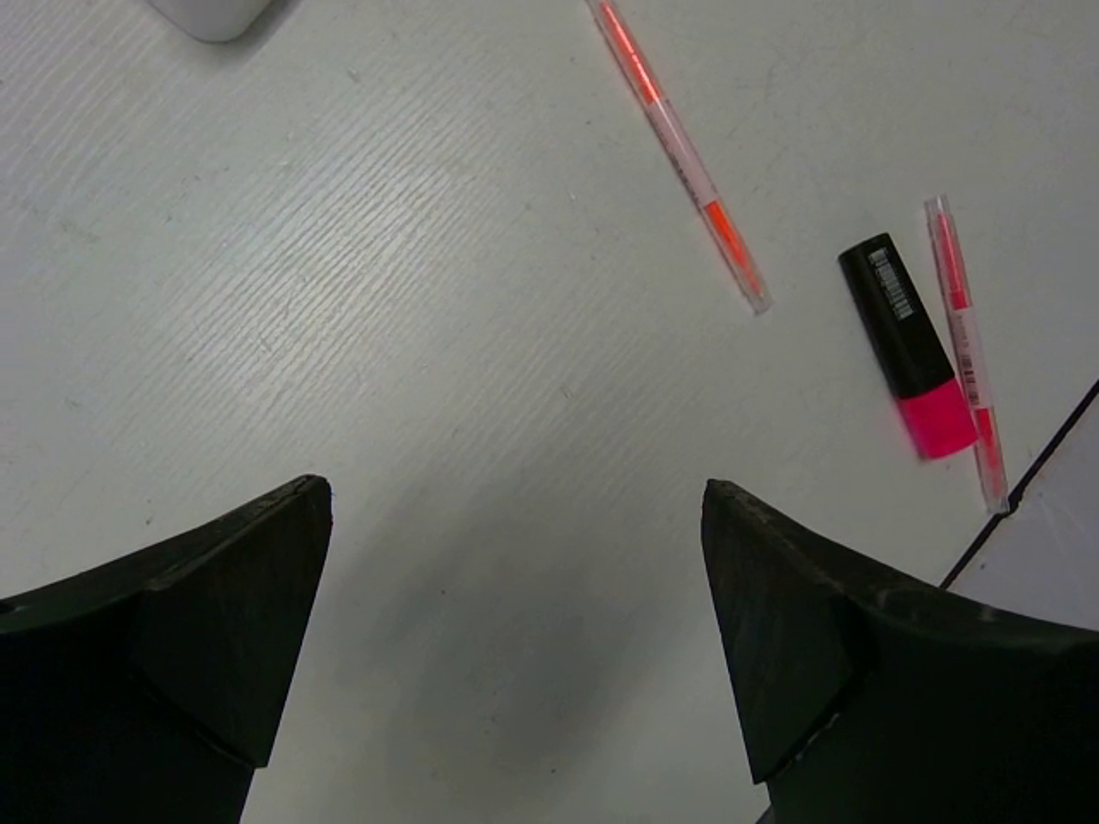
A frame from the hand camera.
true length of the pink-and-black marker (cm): 10.6
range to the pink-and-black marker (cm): 29.9
